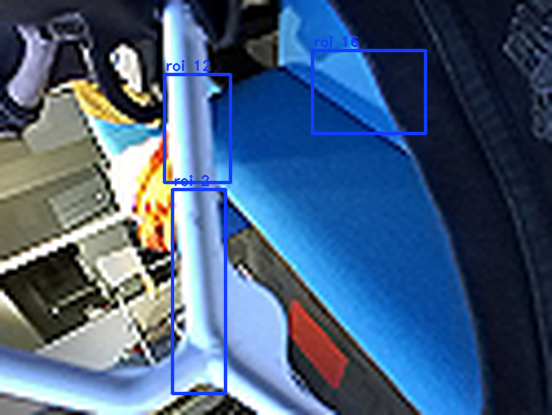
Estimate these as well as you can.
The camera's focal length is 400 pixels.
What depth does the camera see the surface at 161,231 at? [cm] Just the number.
175.5
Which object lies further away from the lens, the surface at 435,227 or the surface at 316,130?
surface at 316,130
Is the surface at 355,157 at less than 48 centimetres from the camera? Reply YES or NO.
NO
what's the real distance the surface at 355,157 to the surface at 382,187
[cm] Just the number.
9.8
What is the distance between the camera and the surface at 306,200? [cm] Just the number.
79.9
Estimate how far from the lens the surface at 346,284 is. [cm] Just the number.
70.2
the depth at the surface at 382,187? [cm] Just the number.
79.6
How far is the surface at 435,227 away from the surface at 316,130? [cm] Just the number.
34.6
